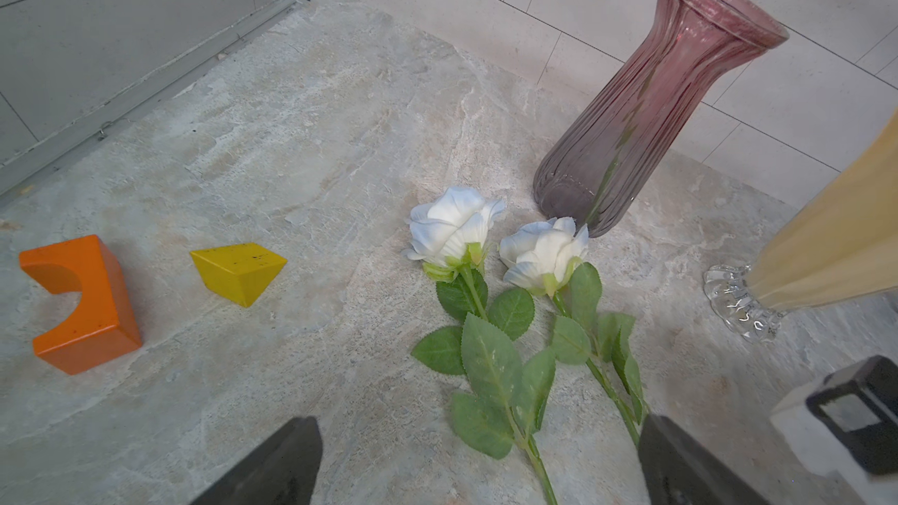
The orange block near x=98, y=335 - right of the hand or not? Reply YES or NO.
NO
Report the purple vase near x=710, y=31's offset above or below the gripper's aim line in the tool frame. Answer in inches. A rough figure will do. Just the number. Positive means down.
-4
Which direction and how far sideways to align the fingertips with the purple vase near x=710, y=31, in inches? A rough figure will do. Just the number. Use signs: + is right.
+6
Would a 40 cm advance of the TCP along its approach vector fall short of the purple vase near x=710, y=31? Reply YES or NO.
NO
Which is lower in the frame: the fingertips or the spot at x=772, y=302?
the fingertips
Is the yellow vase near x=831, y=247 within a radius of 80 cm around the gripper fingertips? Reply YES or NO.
YES
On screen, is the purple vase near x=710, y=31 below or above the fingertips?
above
